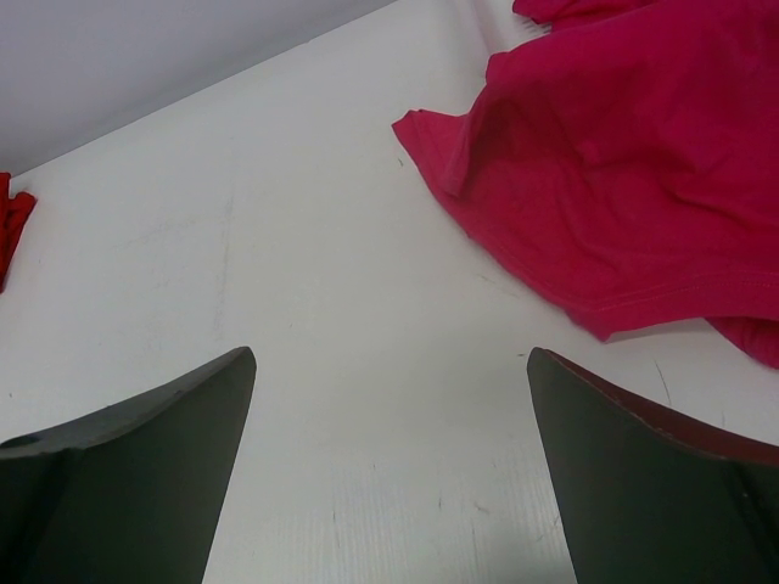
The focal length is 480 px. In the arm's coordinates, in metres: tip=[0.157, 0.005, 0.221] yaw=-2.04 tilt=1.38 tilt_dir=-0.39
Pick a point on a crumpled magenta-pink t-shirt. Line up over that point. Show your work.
Crumpled magenta-pink t-shirt: at (633, 158)
Where the gripper would land: (501, 460)
Offset right in the picture ≈ 0.127 m
Offset up in the picture ≈ 0.206 m
Picture right, in the arm's axes = (cos(yaw), sin(yaw)) = (cos(-2.04), sin(-2.04)) = (-0.452, -0.892)
Picture up, in the arm's axes = (-sin(yaw), cos(yaw)) = (0.892, -0.452)
Move = offset right · picture right + offset up · picture up = 0.127 · (-0.452, -0.892) + 0.206 · (0.892, -0.452) = (0.126, -0.206) m
New position = tip + move = (0.157, 0.005) + (0.126, -0.206) = (0.283, -0.201) m
Length of the move = √(0.126² + (-0.206)²) = 0.241 m
Lined up to begin with (within 0.02 m)? 0.241 ≥ 0.02, so no
